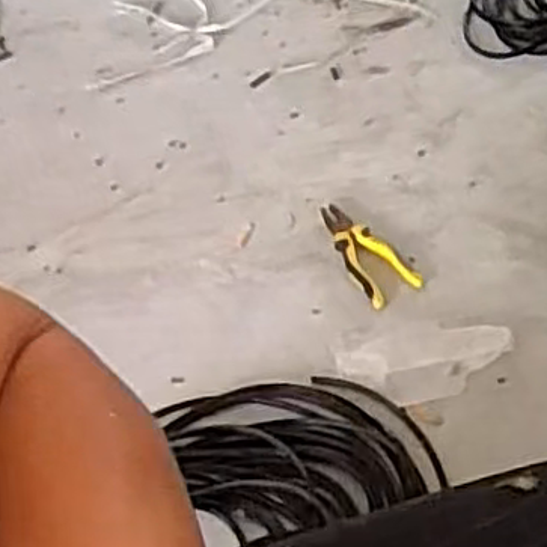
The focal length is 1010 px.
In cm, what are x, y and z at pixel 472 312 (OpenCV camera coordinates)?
(24.1, 4.8, 120.8)

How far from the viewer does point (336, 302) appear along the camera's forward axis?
123.6 centimetres

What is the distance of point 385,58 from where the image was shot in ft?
4.996

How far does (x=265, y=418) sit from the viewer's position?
44.72 inches

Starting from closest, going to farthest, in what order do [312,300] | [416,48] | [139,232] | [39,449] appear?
1. [39,449]
2. [312,300]
3. [139,232]
4. [416,48]

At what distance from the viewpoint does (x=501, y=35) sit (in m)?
1.512

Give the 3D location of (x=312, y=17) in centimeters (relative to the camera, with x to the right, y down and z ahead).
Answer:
(6.4, -41.7, 163.6)

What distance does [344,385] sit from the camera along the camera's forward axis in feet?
3.788

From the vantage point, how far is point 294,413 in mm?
1138

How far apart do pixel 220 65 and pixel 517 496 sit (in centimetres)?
115.8

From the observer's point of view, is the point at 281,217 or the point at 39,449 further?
the point at 281,217

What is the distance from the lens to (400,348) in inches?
46.13

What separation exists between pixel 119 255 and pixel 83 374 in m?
1.014

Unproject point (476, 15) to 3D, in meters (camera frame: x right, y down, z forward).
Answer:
(0.315, -0.401, 1.541)

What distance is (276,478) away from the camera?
1.091 m

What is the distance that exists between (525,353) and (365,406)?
19.7cm

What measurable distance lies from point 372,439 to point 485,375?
0.150 m

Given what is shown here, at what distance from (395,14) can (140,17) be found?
0.408 meters

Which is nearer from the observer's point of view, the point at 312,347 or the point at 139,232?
the point at 312,347

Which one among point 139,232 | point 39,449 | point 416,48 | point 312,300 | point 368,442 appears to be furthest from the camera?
point 416,48

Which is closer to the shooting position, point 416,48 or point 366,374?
point 366,374

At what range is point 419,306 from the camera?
120.8cm

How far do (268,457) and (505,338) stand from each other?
0.307 m
